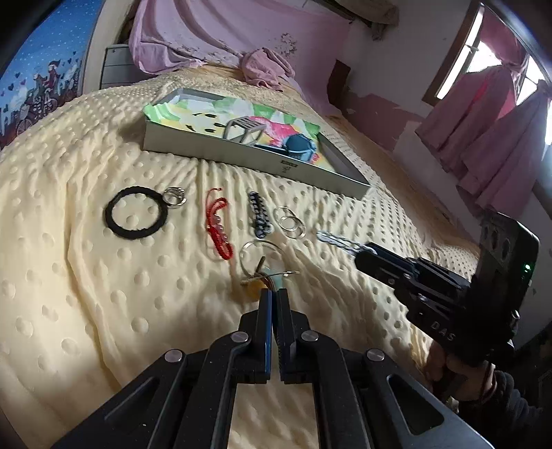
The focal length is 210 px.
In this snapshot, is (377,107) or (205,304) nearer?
(205,304)

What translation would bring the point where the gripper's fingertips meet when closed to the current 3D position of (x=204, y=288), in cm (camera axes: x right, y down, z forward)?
(-4.8, -0.1, 1.1)

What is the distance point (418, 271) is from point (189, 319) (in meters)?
0.20

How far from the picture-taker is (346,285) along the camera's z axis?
0.641 ft

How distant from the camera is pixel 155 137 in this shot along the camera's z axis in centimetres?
18.8

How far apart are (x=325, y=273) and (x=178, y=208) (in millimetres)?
145

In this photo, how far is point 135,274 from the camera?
0.12 m

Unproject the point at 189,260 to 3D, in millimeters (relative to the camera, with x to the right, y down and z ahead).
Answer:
(-61, 14, 148)

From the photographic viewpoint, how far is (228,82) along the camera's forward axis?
761 mm

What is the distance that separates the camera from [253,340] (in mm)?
79

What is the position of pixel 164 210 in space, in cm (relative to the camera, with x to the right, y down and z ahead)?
(-8.9, -2.5, 15.8)

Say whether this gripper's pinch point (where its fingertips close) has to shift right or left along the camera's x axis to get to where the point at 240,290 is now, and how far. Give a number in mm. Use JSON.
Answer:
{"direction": "left", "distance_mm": 24}

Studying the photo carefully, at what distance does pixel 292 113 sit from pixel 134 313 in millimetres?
773

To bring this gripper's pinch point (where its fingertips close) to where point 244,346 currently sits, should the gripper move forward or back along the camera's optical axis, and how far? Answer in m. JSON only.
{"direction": "back", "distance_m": 0.058}

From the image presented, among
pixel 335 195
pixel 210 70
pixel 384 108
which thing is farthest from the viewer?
pixel 384 108

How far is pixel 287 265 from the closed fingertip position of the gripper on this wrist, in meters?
0.06

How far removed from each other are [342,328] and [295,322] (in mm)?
96

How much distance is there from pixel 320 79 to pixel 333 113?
0.40m

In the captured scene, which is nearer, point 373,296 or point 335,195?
point 373,296

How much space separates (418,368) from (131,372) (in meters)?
0.26

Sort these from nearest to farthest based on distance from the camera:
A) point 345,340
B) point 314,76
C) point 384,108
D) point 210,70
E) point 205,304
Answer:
point 205,304
point 345,340
point 210,70
point 384,108
point 314,76

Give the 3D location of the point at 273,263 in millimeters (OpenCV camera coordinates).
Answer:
(1, 19, 180)

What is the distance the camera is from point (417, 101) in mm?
923

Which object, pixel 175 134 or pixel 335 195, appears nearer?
pixel 175 134

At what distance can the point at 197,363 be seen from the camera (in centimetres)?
6.7

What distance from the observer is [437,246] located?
1.658 feet

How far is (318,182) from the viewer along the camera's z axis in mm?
291
